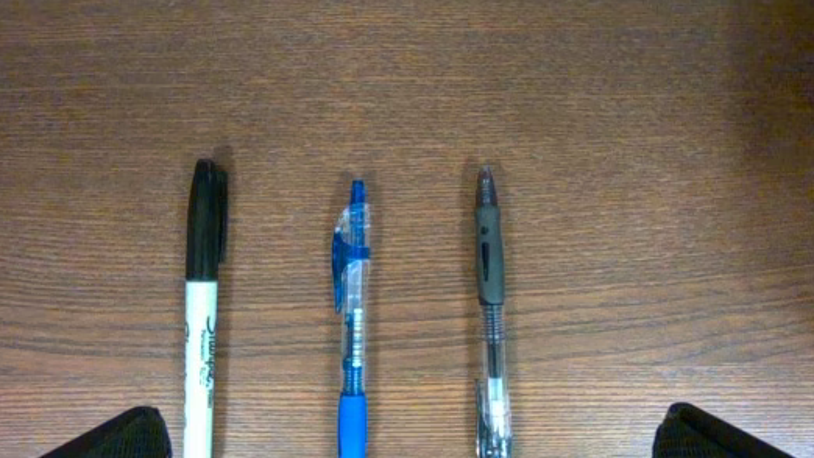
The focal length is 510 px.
If you cut the photo vertically between the white pen located at column 208, row 195 and the blue pen located at column 350, row 242, would the blue pen located at column 350, row 242 be on the right-hand piece?
=> yes
Viewed from the camera, which direction does the white pen located at column 208, row 195 move if it trades places with the blue pen located at column 350, row 242: left or right?
=> right
